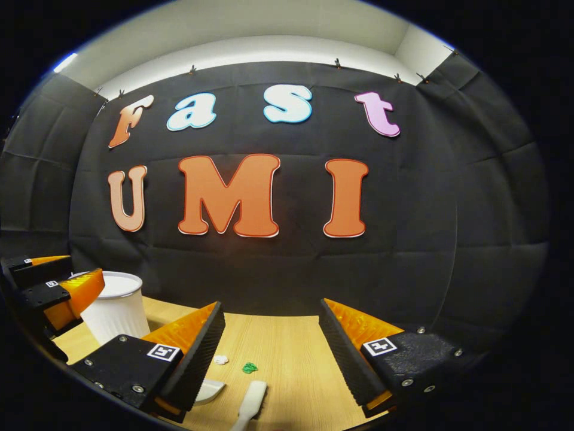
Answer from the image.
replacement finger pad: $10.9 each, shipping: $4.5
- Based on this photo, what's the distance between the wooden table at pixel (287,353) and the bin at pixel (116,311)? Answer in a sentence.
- Taking depth into account, the wooden table at pixel (287,353) and the bin at pixel (116,311) are 45.9 cm apart.
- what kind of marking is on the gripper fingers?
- Black and white square fiducial tags
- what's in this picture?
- A fisheye view shows black and orange gripper jaws over a light wood table with a white bucket and a few small items, with big letters on a black backdrop behind.
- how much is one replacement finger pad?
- $10.9
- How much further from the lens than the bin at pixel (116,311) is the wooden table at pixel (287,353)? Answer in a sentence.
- The wooden table at pixel (287,353) is farther from the camera than the bin at pixel (116,311) by 16.8 cm.
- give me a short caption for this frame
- A gripper's view of a tabletop in front of a black curtain with colorful letters on it.
